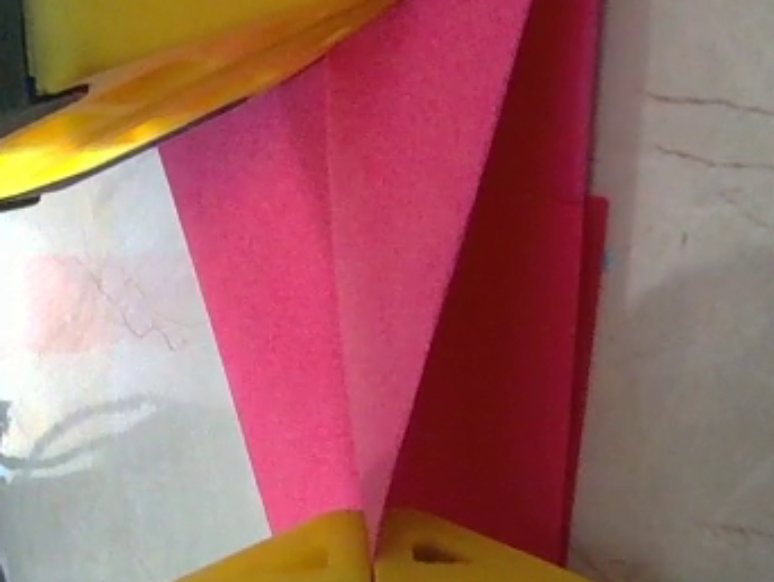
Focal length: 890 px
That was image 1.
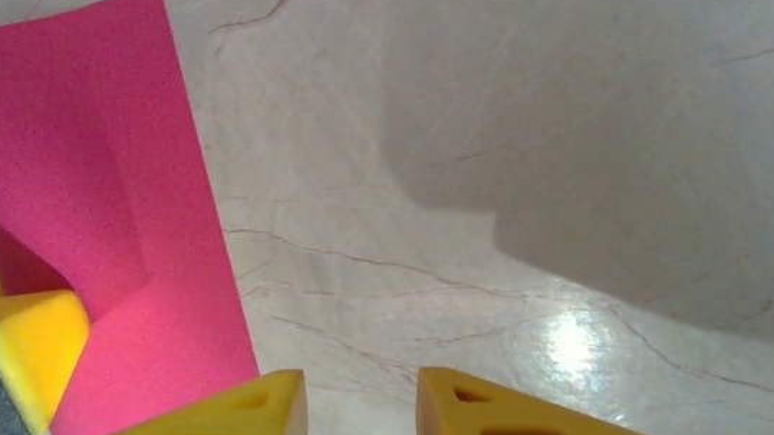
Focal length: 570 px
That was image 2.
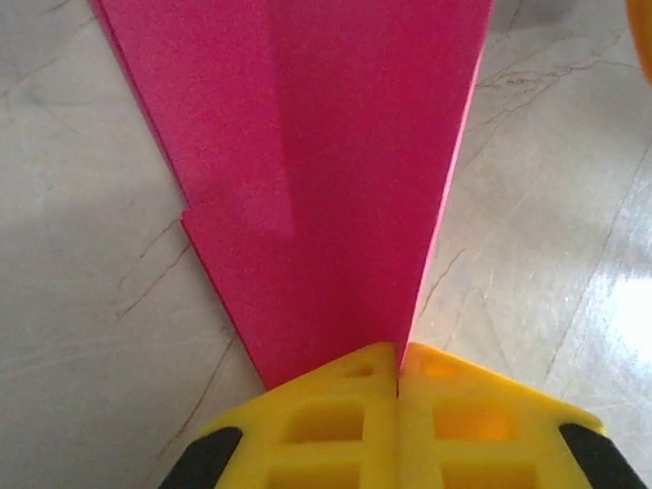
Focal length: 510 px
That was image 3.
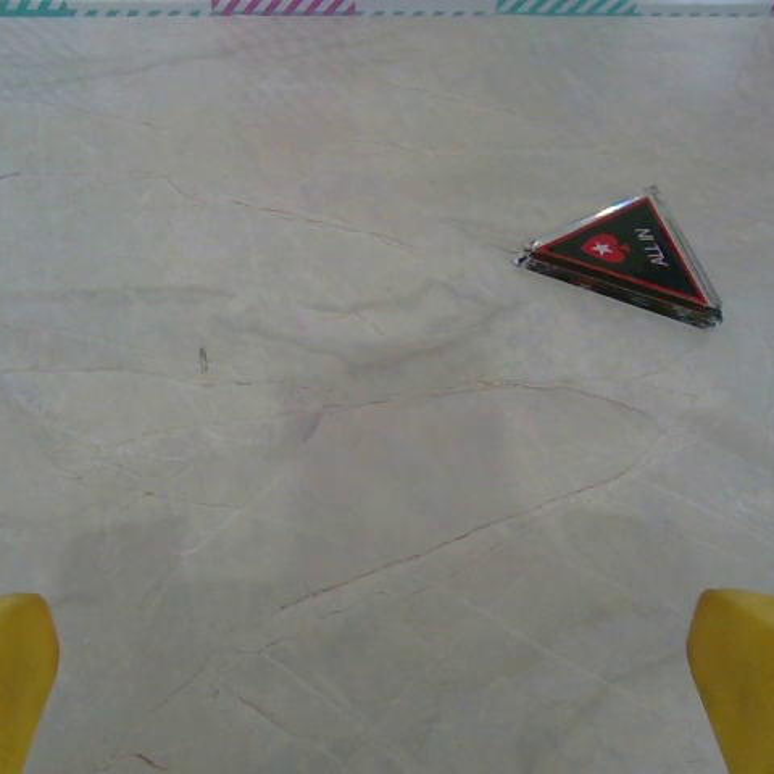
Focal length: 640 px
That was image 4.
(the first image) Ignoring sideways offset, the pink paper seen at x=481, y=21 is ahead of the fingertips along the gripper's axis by 1.7 cm.
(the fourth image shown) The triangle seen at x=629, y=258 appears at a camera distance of 22.0 cm.
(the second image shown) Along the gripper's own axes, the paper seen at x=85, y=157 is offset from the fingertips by 8.0 cm to the left, 0.7 cm up and 8.5 cm forward.
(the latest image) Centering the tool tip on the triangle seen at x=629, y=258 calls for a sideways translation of 9.2 cm to the right.
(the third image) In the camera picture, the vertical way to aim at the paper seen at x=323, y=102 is up.
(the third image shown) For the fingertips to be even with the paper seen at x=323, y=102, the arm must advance 2.4 cm.
